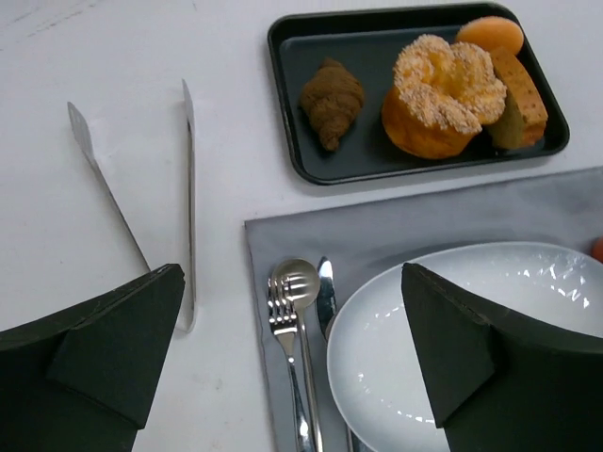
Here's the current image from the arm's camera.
To place the bread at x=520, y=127 at the horizontal centre of the image, should we move it left or right?
left

Is the plate at x=551, y=282 currently positioned right of the claw? Reply YES or NO.
YES

To get to the plate at x=551, y=282, does the bread need to travel up or down in the frame?
down

Would the fingertips undershoot the plate at x=551, y=282 if the gripper advanced 0.083 metres? Reply YES or NO.
YES

